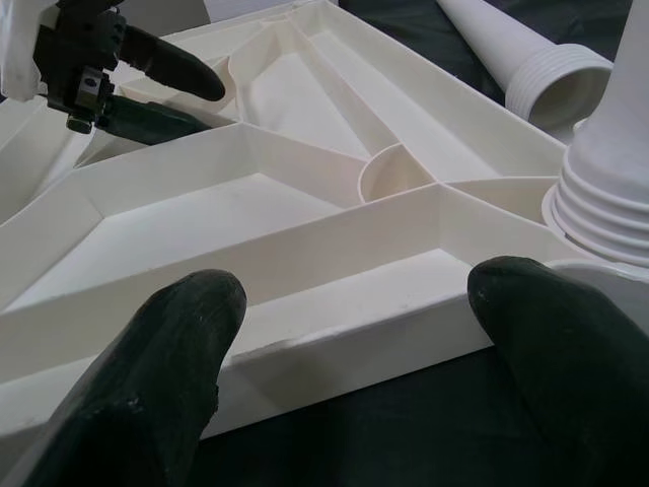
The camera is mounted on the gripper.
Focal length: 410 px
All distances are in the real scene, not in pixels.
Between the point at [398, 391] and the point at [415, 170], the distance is 4 inches.
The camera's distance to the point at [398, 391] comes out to 6 inches.
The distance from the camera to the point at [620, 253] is 4 inches.
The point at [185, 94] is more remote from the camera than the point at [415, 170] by 4 inches.
